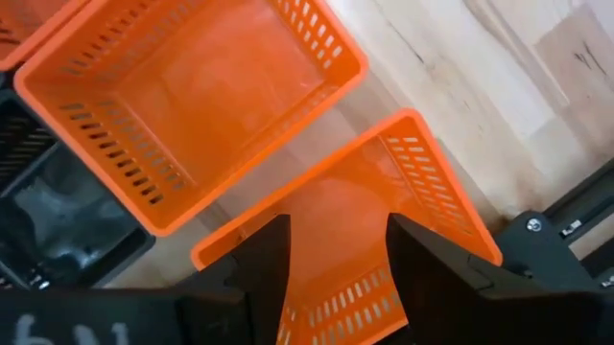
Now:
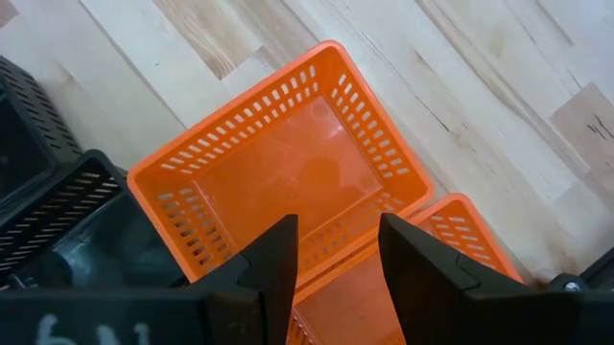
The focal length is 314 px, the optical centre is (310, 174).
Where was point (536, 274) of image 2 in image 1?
[502, 212]
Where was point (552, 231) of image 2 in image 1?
[522, 168]
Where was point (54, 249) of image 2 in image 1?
[0, 200]
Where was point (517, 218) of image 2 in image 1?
[489, 155]
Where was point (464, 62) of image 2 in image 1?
out of view
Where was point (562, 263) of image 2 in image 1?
[528, 200]
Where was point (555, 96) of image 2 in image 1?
[544, 19]
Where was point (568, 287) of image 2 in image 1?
[530, 223]
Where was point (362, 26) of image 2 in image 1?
out of view
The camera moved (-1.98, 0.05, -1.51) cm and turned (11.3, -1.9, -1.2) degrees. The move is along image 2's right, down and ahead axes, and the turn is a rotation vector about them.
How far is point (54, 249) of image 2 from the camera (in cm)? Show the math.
Match in image 1: (0, 200)
Lens distortion: small
Corrected for the turn = (0, 200) rotated by (-11.3, 1.9, 1.2) degrees = (9, 256)
Parallax in x = 9 - 54 = -45 px
Pixels from centre = 9 - 310 = -301 px
Depth = (focal length · move right - pixels from centre · move ahead) / parallax = (314 · (-1.98) - (-301) · (-1.51)) / (-45) = (-621.72 - 454.51) / (-45) = -1076.23 / (-45) = 23.9 cm
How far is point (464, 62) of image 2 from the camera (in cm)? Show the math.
Match in image 1: out of view, so can't triangulate
Depth by eye ≈ 23.8 cm
